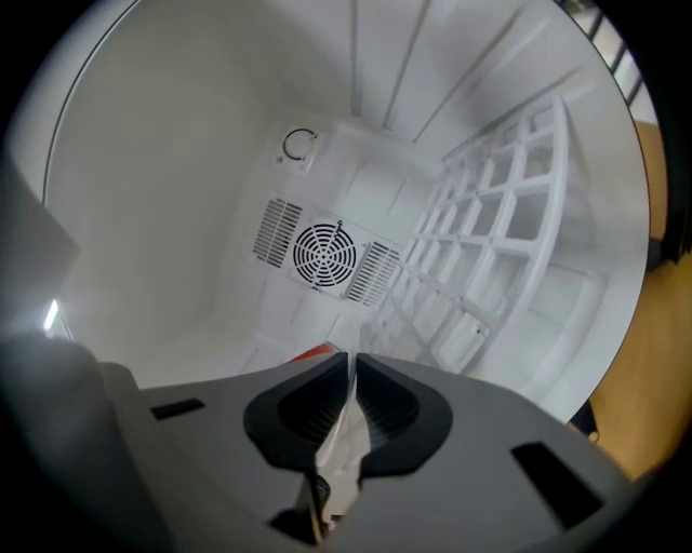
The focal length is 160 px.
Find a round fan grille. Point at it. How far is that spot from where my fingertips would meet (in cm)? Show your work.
Where the fingertips would meet: pixel (339, 351), depth ≈ 10.7 cm
Round fan grille: pixel (323, 250), depth ≈ 19.9 cm
Ahead = object depth - fingertip depth = 19.9 - 10.7 = 9.2 cm
Right of the fingertips ≈ -2.5 cm
Down from the fingertips ≈ -8.4 cm
Straight-line distance = √(ahead² + right² + down²) = √(9.2² + (-2.5)² + (-8.4)²) = 12.7 cm
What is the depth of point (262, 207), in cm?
19.1
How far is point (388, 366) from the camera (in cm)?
8.2
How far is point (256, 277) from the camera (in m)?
0.216
